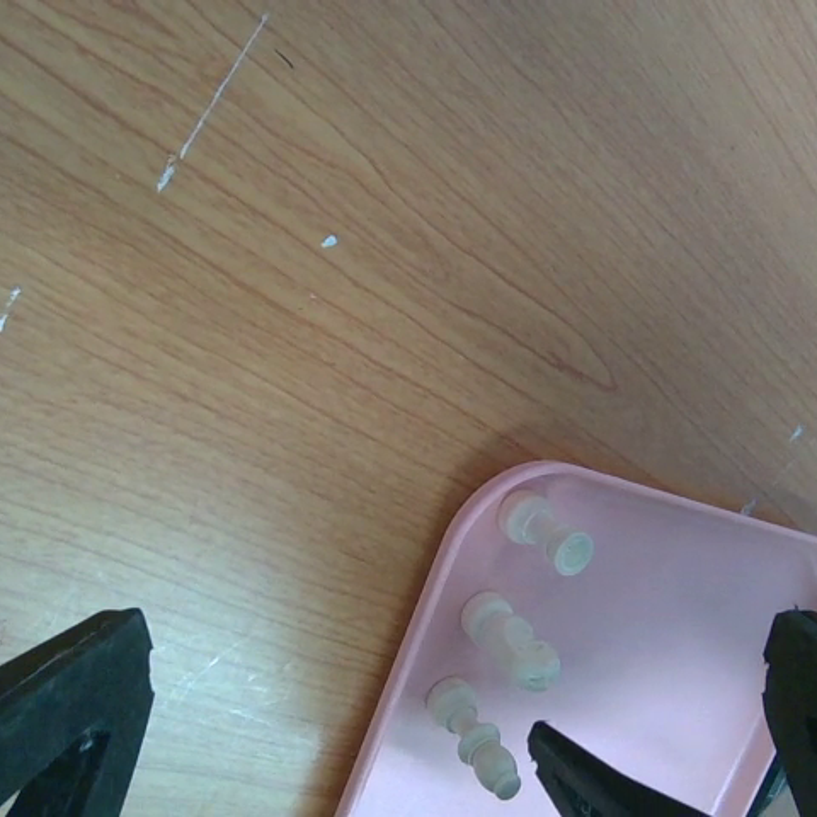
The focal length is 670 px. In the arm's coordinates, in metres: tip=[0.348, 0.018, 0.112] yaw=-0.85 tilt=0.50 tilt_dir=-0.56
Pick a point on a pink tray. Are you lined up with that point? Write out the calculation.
Pink tray: at (657, 630)
Spot straight below the gripper: (287, 445)
Gap right in the picture ≈ 0.142 m
Gap up in the picture ≈ -0.103 m
Picture right, in the arm's axes = (cos(yaw), sin(yaw)) = (cos(-0.85), sin(-0.85)) = (0.660, -0.751)
Picture up, in the arm's axes = (-sin(yaw), cos(yaw)) = (0.751, 0.660)
Move = gap right × picture right + gap up × picture up = 0.142 × (0.660, -0.751) + (-0.103) × (0.751, 0.660) = (0.016, -0.175) m
New position = tip + move = (0.348, 0.018) + (0.016, -0.175) = (0.364, -0.157) m
Distance to move = √(0.016² + (-0.175)²) = 0.176 m
Lined up (within 0.02 m)? 0.176 ≥ 0.02, so no
